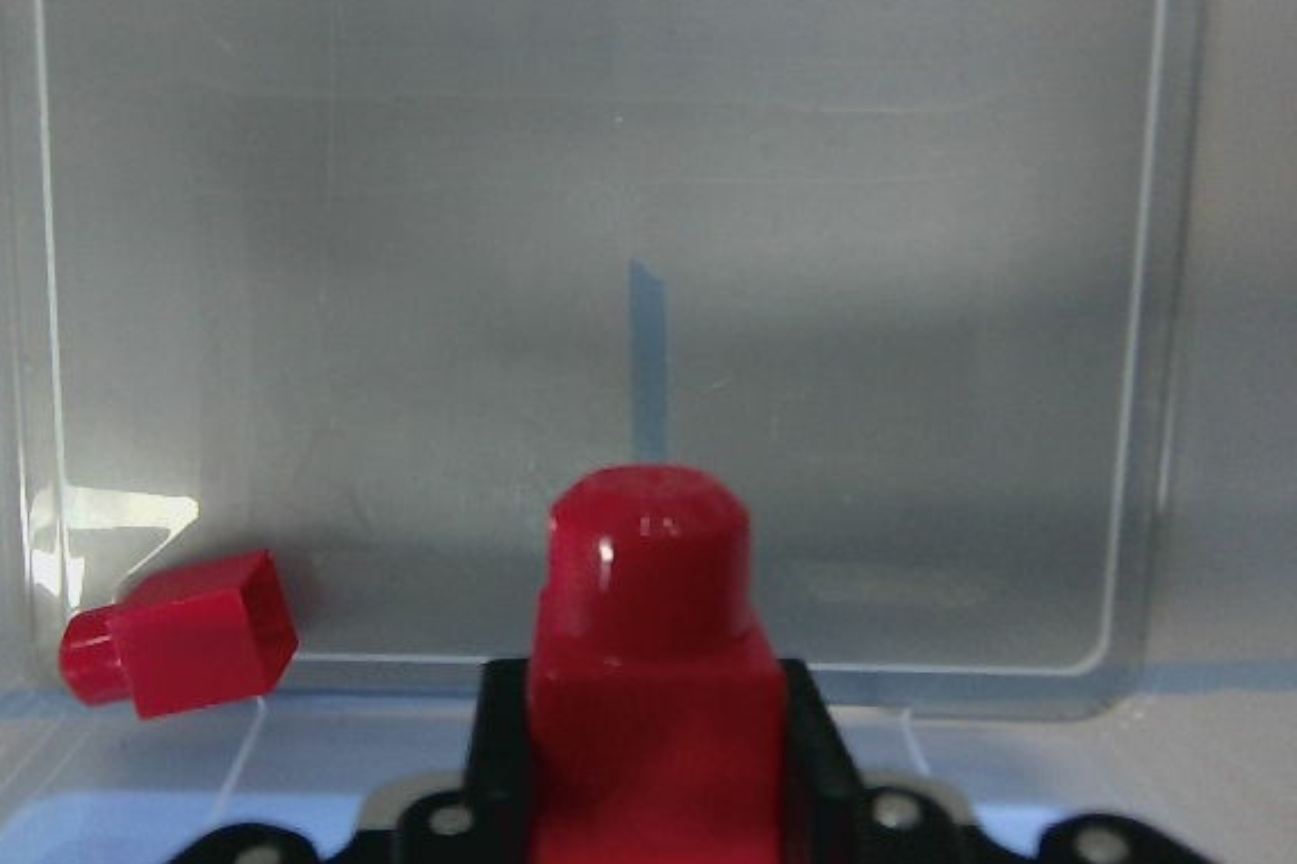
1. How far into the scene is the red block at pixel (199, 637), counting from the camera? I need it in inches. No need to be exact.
The depth of the red block at pixel (199, 637) is 11 inches.
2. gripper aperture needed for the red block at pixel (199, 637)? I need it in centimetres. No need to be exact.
To fit around the red block at pixel (199, 637), the fingers should spread 4 centimetres.
